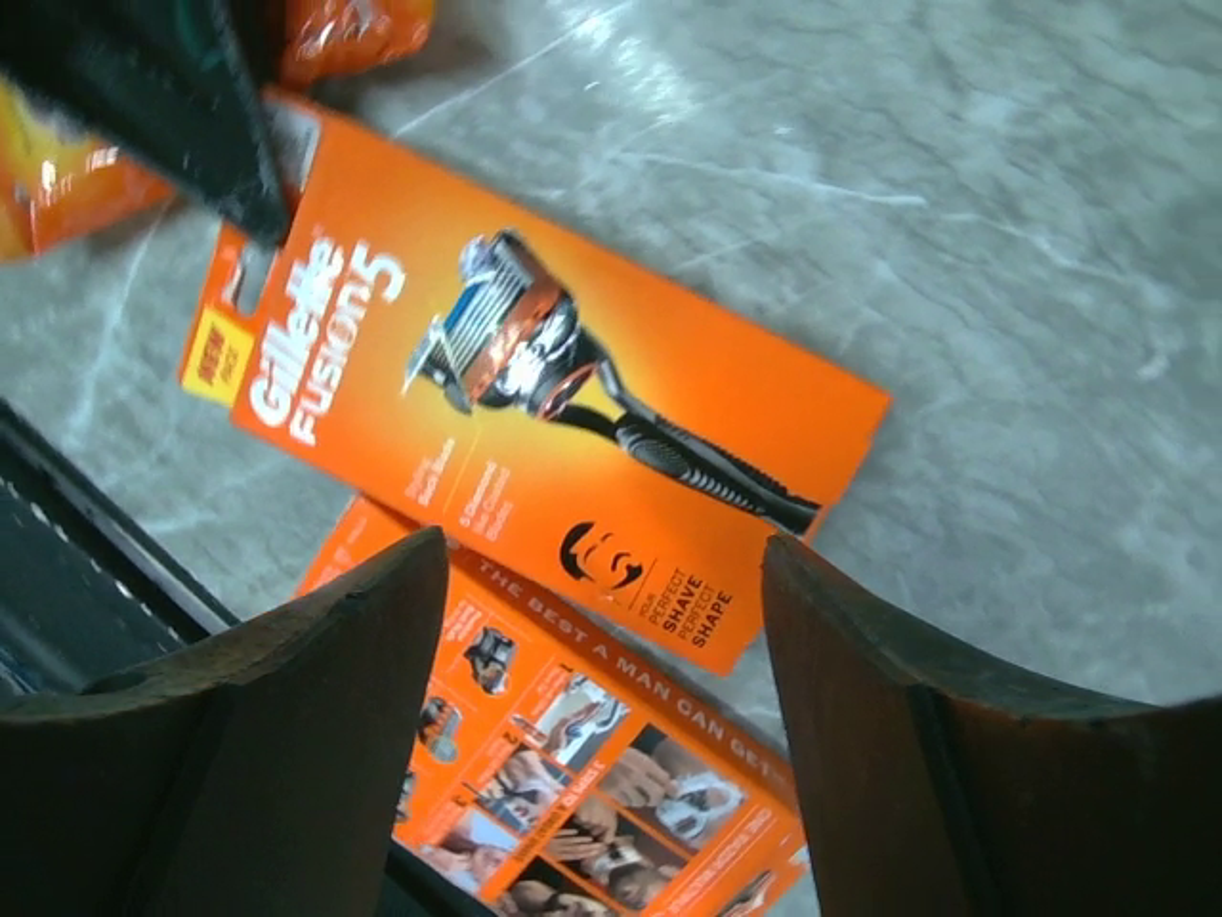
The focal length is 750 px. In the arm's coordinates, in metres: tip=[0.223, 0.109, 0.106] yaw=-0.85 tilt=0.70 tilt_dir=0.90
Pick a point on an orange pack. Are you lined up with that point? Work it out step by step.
Orange pack: pixel (516, 386)
Where the gripper would land if lowered straight down: (645, 471)
Gap right in the picture ≈ -0.038 m
Gap up in the picture ≈ 0.024 m
Picture right, in the arm's axes = (cos(yaw), sin(yaw)) = (cos(-0.85), sin(-0.85)) = (0.660, -0.751)
Picture up, in the arm's axes = (-sin(yaw), cos(yaw)) = (0.751, 0.660)
Move = gap right · picture right + gap up · picture up = -0.038 · (0.660, -0.751) + 0.024 · (0.751, 0.660) = (-0.007, 0.044) m
Goal = tip + move = (0.223, 0.109) + (-0.007, 0.044) = (0.216, 0.153) m
Distance to move = √((-0.007)² + 0.044²) = 0.045 m
Lined up (within 0.02 m)? 0.045 ≥ 0.02, so no
